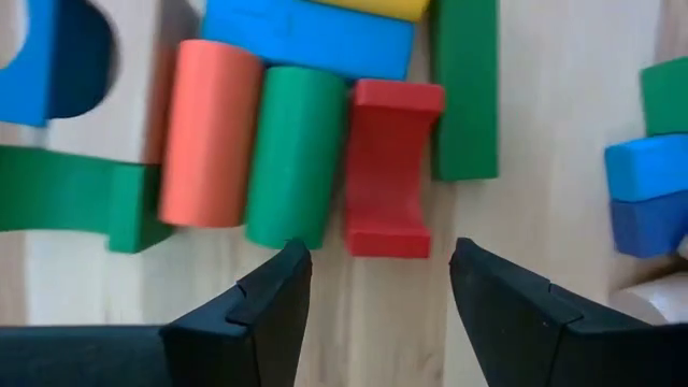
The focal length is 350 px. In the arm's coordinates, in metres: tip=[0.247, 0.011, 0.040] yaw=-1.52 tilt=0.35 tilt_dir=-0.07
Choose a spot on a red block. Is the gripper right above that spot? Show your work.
Red block: pixel (388, 167)
Where the gripper would land: (375, 251)
Gap right in the picture ~ 0.007 m
Gap up in the picture ~ 0.030 m
Picture right, in the arm's axes = (cos(yaw), sin(yaw)) = (cos(-1.52), sin(-1.52)) = (0.051, -0.999)
Picture up, in the arm's axes = (-sin(yaw), cos(yaw)) = (0.999, 0.051)
Move = gap right * picture right + gap up * picture up = 0.007 * (0.051, -0.999) + 0.030 * (0.999, 0.051) = (0.030, -0.005) m
Target = tip + move = (0.247, 0.011) + (0.030, -0.005) = (0.277, 0.006) m
Distance to move = sqrt(0.030**2 + (-0.005)**2) = 0.030 m
Lined up (within 0.02 m)? 0.030 >= 0.02, so no
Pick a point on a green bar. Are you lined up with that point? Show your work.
Green bar: pixel (466, 91)
Where the gripper would land: (375, 251)
Gap right in the picture ~ 0.037 m
Gap up in the picture ~ 0.059 m
Picture right, in the arm's axes = (cos(yaw), sin(yaw)) = (cos(-1.52), sin(-1.52)) = (0.051, -0.999)
Picture up, in the arm's axes = (-sin(yaw), cos(yaw)) = (0.999, 0.051)
Move = gap right * picture right + gap up * picture up = 0.037 * (0.051, -0.999) + 0.059 * (0.999, 0.051) = (0.061, -0.034) m
Target = tip + move = (0.247, 0.011) + (0.061, -0.034) = (0.308, -0.023) m
Distance to move = sqrt(0.061**2 + (-0.034)**2) = 0.070 m
Lined up (within 0.02 m)? 0.070 >= 0.02, so no
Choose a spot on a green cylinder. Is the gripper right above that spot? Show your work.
Green cylinder: pixel (290, 151)
Where the gripper would land: (375, 251)
Gap right in the picture ~ -0.028 m
Gap up in the picture ~ 0.034 m
Picture right, in the arm's axes = (cos(yaw), sin(yaw)) = (cos(-1.52), sin(-1.52)) = (0.051, -0.999)
Picture up, in the arm's axes = (-sin(yaw), cos(yaw)) = (0.999, 0.051)
Move = gap right * picture right + gap up * picture up = -0.028 * (0.051, -0.999) + 0.034 * (0.999, 0.051) = (0.033, 0.030) m
Target = tip + move = (0.247, 0.011) + (0.033, 0.030) = (0.280, 0.041) m
Distance to move = sqrt(0.033**2 + 0.030**2) = 0.045 m
Lined up (within 0.02 m)? 0.045 >= 0.02, so no
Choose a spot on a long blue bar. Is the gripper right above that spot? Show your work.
Long blue bar: pixel (312, 39)
Where the gripper would land: (375, 251)
Gap right in the picture ~ -0.022 m
Gap up in the picture ~ 0.075 m
Picture right, in the arm's axes = (cos(yaw), sin(yaw)) = (cos(-1.52), sin(-1.52)) = (0.051, -0.999)
Picture up, in the arm's axes = (-sin(yaw), cos(yaw)) = (0.999, 0.051)
Move = gap right * picture right + gap up * picture up = -0.022 * (0.051, -0.999) + 0.075 * (0.999, 0.051) = (0.074, 0.026) m
Target = tip + move = (0.247, 0.011) + (0.074, 0.026) = (0.321, 0.037) m
Distance to move = sqrt(0.074**2 + 0.026**2) = 0.078 m
Lined up (within 0.02 m)? 0.078 >= 0.02, so no
